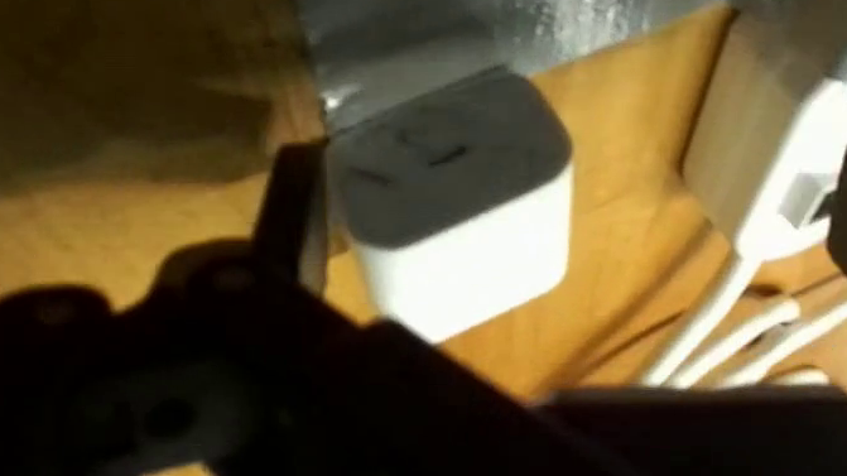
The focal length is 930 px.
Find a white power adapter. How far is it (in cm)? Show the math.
Position in the image: (453, 168)
Endpoints: (356, 249), (570, 159)
Span in the image = √((570 − 356)² + (249 − 159)²) = 232 px
Physical span ≈ 3.9 cm
Distance = focal length × physical span / span in the image = 930 × 3.9 / 232 = 15.6 cm
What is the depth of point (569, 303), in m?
0.27
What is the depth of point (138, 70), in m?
0.14
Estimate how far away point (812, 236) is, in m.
0.22
